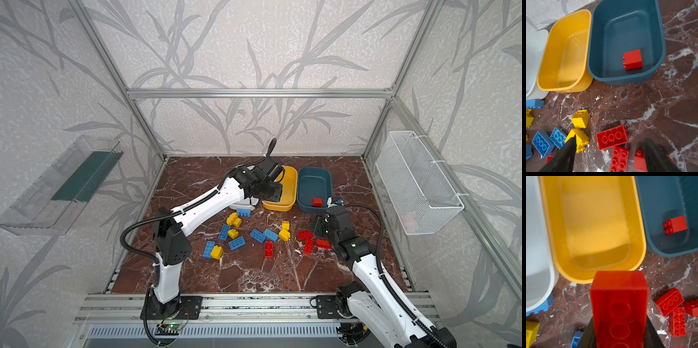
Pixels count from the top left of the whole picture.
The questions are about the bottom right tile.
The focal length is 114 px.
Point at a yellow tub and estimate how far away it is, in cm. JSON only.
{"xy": [592, 223], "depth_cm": 26.2}
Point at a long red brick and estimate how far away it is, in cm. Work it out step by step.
Location: (619, 293)
Opposite edges: (592, 313), (646, 313)
Size in pixels = 646 - 592 = 54 px
Real size ≈ 2.8 cm
Depth = focal length · real size / size in pixels = 114 · 2.8 / 54 = 5.9 cm
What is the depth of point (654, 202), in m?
0.293
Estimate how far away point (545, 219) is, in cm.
18.6
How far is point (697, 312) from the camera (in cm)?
27.3
